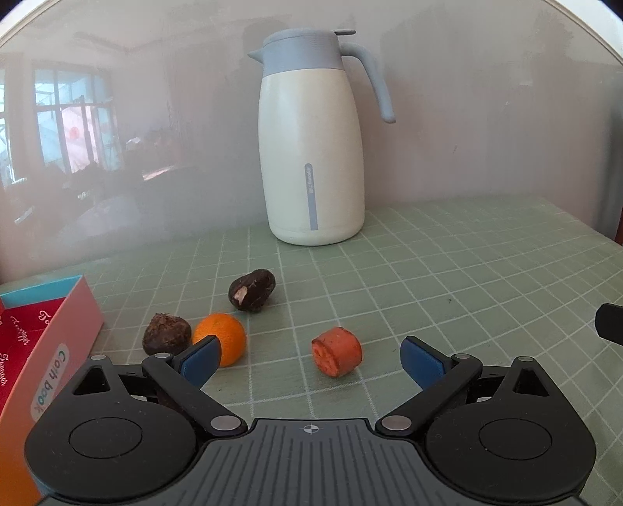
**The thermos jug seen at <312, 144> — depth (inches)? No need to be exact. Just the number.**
11

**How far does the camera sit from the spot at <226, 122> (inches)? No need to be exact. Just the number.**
14

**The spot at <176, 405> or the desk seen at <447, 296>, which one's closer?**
spot at <176, 405>

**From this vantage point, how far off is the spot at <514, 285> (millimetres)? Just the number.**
234

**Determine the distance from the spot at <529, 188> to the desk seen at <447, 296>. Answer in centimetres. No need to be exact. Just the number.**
47

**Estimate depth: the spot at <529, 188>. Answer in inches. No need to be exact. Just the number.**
19

